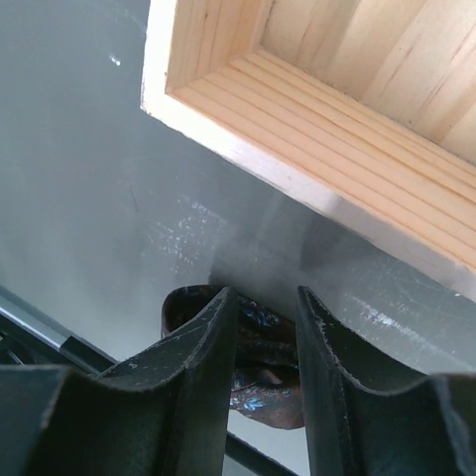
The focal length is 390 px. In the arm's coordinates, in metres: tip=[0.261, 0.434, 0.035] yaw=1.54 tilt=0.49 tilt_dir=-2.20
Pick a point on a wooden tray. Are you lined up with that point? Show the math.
Wooden tray: at (288, 86)
Going straight down, the gripper lands at: (284, 265)
Gap right in the image ~ 0.009 m
Gap up in the image ~ 0.077 m
Image right, in the arm's axes = (cos(yaw), sin(yaw)) = (cos(1.54), sin(1.54)) = (0.031, 1.000)
Image up, in the arm's axes = (-sin(yaw), cos(yaw)) = (-1.000, 0.031)
Move = gap right * image right + gap up * image up = 0.009 * (0.031, 1.000) + 0.077 * (-1.000, 0.031) = (-0.077, 0.011) m
Goal = tip + move = (0.261, 0.434) + (-0.077, 0.011) = (0.184, 0.445) m
Distance to move = sqrt((-0.077)**2 + 0.011**2) = 0.078 m
Lined up (within 0.02 m)? 0.078 >= 0.02, so no
